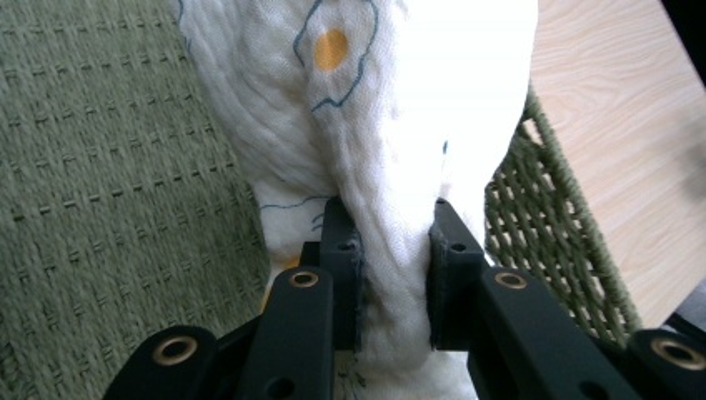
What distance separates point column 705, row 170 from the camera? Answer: Approximately 479 millimetres.
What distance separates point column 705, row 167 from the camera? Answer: Approximately 481 millimetres.
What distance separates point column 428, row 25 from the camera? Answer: Approximately 78 millimetres.
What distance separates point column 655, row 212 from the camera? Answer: Approximately 409 millimetres.
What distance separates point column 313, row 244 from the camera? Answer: Approximately 93 millimetres.
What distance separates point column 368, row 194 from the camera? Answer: Approximately 82 millimetres.
